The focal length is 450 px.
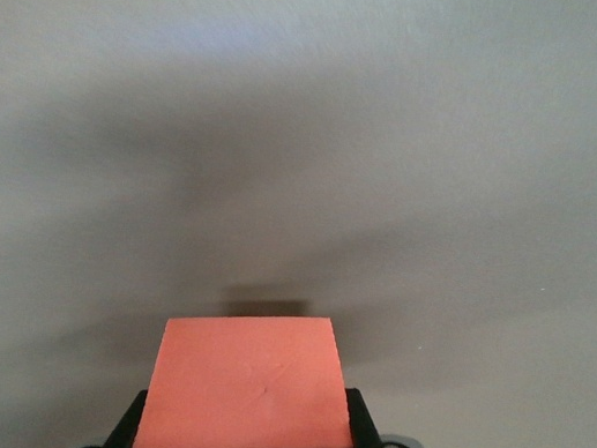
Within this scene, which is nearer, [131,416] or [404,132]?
[131,416]

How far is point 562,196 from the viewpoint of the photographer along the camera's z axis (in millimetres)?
181

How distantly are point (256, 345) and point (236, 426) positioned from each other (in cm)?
3.5

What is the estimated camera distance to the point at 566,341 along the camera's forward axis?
8.24 inches

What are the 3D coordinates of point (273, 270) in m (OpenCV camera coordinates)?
(-0.011, 0.020, 0.186)

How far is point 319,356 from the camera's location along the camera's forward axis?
0.493ft

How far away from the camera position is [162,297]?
18.8 cm

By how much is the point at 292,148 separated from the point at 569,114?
0.335 feet

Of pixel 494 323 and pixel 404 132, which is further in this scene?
pixel 494 323

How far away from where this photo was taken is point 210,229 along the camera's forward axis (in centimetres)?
17.7

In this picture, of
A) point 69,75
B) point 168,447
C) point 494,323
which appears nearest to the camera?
point 168,447

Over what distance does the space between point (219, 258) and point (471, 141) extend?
10.7cm

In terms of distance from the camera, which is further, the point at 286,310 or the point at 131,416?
the point at 286,310

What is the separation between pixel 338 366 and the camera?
14.7 centimetres

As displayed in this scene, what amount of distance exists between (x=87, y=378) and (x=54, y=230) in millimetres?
76

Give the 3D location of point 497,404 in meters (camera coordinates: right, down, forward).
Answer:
(0.099, 0.091, 0.223)

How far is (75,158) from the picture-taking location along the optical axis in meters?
0.163

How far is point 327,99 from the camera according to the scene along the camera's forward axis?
161mm

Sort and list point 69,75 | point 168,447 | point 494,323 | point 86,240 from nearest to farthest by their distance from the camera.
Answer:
point 168,447 < point 69,75 < point 86,240 < point 494,323

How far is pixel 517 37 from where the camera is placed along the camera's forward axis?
157 millimetres

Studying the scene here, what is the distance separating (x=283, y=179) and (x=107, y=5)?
0.270 ft

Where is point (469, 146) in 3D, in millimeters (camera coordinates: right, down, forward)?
(64, -29, 171)

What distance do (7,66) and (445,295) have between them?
0.189 meters
